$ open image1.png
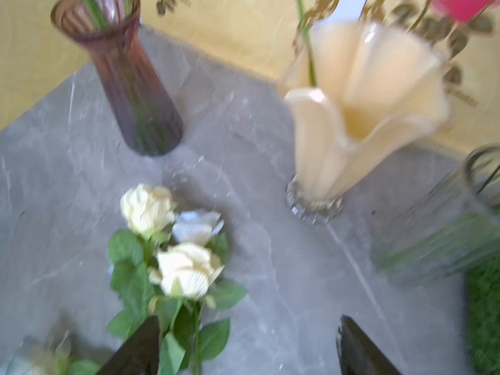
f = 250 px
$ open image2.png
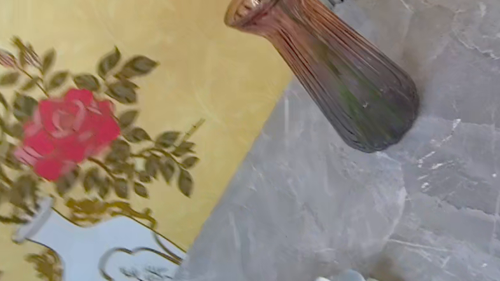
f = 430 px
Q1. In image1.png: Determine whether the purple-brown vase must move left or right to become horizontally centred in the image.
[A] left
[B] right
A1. B

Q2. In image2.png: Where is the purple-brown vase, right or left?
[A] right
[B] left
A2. A

